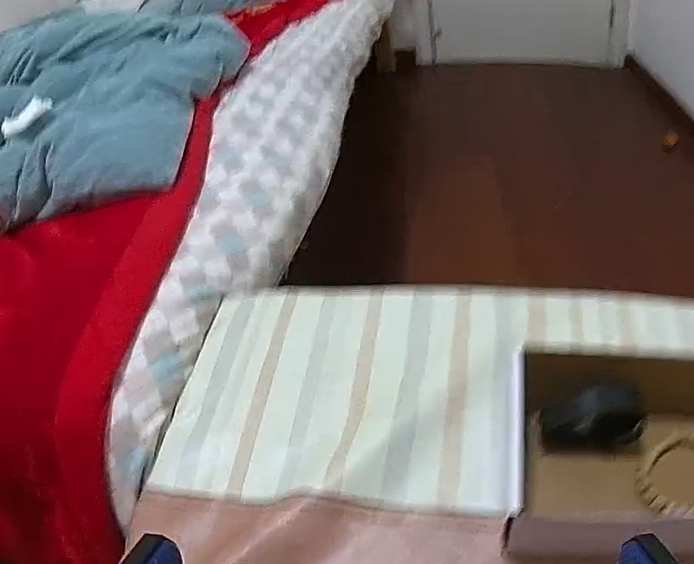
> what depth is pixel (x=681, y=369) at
0.314 m
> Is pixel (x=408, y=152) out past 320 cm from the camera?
no
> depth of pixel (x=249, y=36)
1.166 m
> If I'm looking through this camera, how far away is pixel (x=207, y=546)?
0.331 m
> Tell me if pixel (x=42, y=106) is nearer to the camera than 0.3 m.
no
